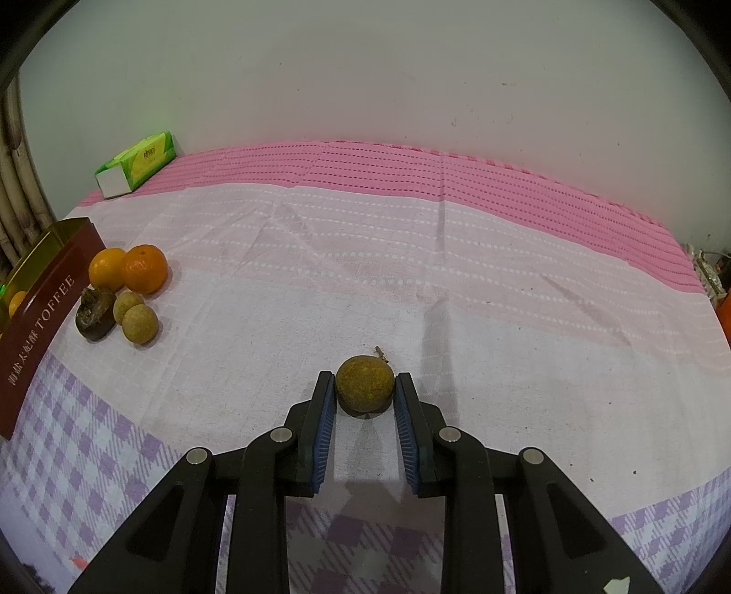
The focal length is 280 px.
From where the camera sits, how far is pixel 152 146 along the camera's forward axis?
316 millimetres

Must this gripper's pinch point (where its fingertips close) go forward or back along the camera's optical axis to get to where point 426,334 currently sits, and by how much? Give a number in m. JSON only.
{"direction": "forward", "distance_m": 0.022}

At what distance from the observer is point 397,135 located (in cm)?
33.2

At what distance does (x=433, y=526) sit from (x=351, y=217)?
0.22 meters

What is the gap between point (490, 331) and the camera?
0.15 meters

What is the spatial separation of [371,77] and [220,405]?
0.39 meters

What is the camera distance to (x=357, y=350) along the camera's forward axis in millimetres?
145

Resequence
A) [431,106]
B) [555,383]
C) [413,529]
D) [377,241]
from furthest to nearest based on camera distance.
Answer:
[431,106] → [377,241] → [555,383] → [413,529]

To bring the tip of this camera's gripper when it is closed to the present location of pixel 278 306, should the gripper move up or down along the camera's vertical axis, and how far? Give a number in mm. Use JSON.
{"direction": "up", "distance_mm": 39}

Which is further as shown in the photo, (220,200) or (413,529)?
(220,200)

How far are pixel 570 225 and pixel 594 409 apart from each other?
225 millimetres

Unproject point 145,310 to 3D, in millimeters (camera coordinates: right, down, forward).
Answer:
(-134, 1, 136)

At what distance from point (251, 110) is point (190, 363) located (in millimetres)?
387

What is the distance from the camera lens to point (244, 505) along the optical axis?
49 mm

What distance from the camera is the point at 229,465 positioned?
0.07 meters

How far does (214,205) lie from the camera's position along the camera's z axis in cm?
24.6

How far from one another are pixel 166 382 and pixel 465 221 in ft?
0.82

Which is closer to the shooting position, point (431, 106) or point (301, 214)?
point (301, 214)

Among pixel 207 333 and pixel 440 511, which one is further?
pixel 207 333

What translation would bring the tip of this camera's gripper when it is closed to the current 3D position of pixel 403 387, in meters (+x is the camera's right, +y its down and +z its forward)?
(0.014, -0.006, -0.023)

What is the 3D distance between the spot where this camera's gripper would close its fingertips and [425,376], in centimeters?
3.0

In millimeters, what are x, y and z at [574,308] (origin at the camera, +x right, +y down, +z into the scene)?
(155, -1, 166)

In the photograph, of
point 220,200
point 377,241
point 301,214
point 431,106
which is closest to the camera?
point 377,241

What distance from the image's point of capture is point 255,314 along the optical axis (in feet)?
0.52

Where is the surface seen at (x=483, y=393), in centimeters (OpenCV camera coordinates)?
(5.9, 4.2, 12.8)

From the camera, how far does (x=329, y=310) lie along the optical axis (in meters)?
0.16

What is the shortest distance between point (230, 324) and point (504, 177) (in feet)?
1.12
